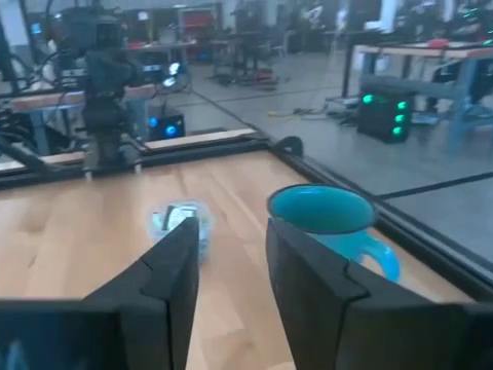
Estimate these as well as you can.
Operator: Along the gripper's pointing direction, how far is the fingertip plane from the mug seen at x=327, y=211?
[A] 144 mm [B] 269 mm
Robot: [B]
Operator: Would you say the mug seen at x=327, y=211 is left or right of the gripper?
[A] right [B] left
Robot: [A]
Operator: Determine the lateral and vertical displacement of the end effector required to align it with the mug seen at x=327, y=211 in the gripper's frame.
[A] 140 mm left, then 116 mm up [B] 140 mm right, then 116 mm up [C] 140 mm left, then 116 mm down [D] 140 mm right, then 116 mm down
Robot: [D]
